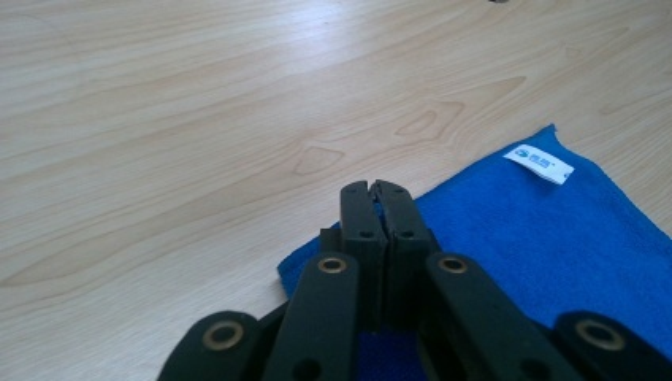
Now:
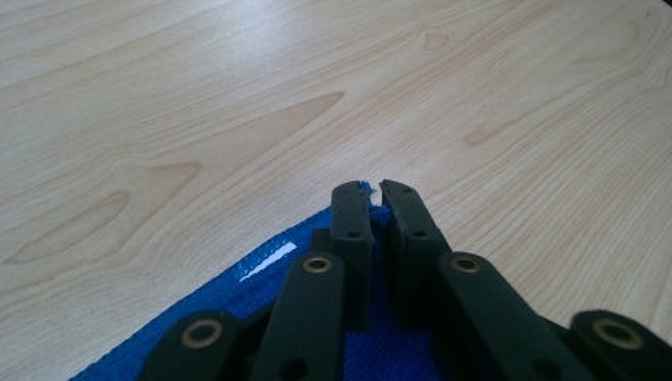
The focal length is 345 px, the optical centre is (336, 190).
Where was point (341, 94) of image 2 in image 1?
[524, 77]
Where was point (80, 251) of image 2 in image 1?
[423, 134]
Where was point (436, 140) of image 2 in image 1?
[582, 109]
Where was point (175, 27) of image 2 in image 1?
[429, 31]
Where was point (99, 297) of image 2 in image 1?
[438, 155]
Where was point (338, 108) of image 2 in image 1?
[525, 85]
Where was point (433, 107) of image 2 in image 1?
[577, 90]
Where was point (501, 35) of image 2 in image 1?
[614, 52]
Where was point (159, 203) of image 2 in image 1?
[450, 119]
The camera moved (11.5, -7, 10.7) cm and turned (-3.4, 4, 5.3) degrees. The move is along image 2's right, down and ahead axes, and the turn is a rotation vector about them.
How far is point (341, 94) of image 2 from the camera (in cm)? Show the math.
Same point in image 1: (524, 77)
Lens distortion: small
Without the rotation = (524, 77) rotated by (3.4, -4, -5.3) degrees = (486, 42)
Parallax in x = 486 − 341 = 145 px
Pixels from centre = 486 − 336 = 150 px
Depth = (focal length × move right − pixels from centre × move ahead) ÷ parallax = (345 × 11.5 − 150 × 10.7) ÷ 145 = (3967.5 − 1605) ÷ 145 = 2362.5 ÷ 145 = 16.3 cm
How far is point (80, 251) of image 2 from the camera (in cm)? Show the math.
Same point in image 1: (423, 134)
Lens distortion: small
Without the rotation = (423, 134) rotated by (3.4, -4, -5.3) degrees = (392, 107)
Parallax in x = 392 − 80 = 312 px
Pixels from centre = 392 − 336 = 56 px
Depth = (focal length × move right − pixels from centre × move ahead) ÷ parallax = (345 × 11.5 − 56 × 10.7) ÷ 312 = (3967.5 − 599.2) ÷ 312 = 3368.3 ÷ 312 = 10.8 cm
